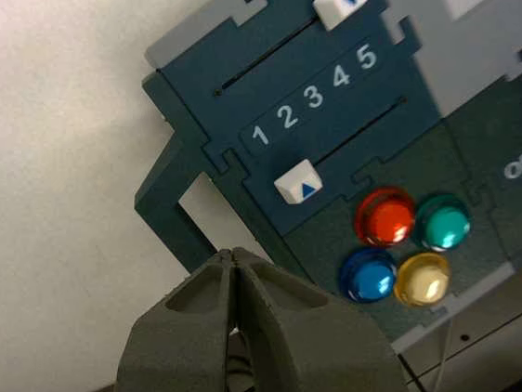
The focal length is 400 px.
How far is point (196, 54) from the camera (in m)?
0.171
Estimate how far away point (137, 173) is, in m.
0.272
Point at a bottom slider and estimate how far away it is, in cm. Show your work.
Location: (297, 182)
Endpoints: (281, 196), (316, 171)
Span in the image = √((316 - 281)² + (196 - 171)²) = 43 px
Actual span ≈ 2.0 cm
Distance from the camera = focal length × actual span / span in the image = 400 × 2.0 / 43 = 18.6 cm
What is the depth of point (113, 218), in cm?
28.0
